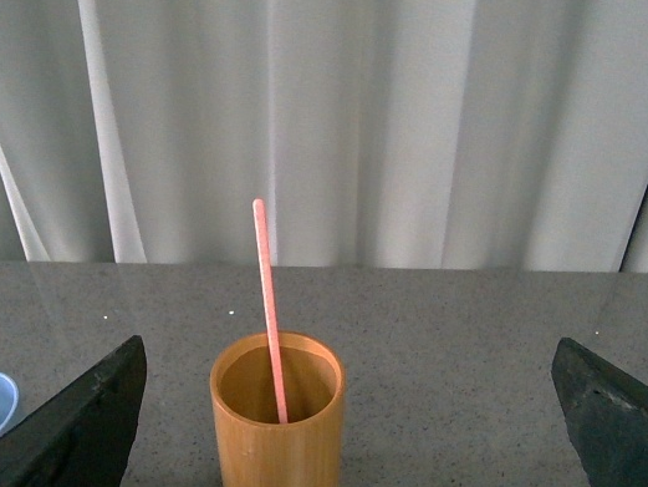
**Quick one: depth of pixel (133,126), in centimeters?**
The depth of pixel (133,126) is 54.4 centimeters.

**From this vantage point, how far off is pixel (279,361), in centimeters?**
Seen from the camera, pixel (279,361) lies at a depth of 33.1 centimeters.

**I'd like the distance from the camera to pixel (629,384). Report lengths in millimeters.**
Pixel (629,384) is at a depth of 86 millimeters.

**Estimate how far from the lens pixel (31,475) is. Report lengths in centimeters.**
From the viewpoint of this photo, pixel (31,475) is 6.2 centimeters away.

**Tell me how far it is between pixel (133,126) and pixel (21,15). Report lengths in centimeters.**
The segment joining pixel (133,126) and pixel (21,15) has a length of 15.7 centimeters.

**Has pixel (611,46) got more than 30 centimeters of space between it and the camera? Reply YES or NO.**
YES

